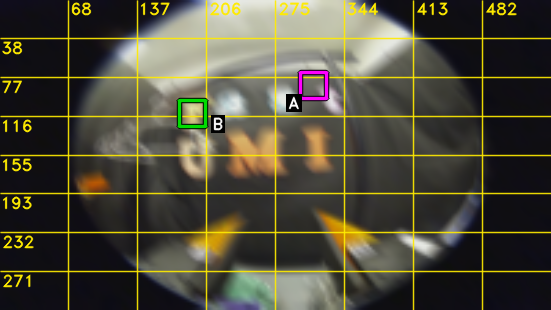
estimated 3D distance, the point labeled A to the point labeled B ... 102.9 centimeters
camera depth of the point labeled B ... 92.7 centimeters
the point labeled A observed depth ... 96.2 centimeters
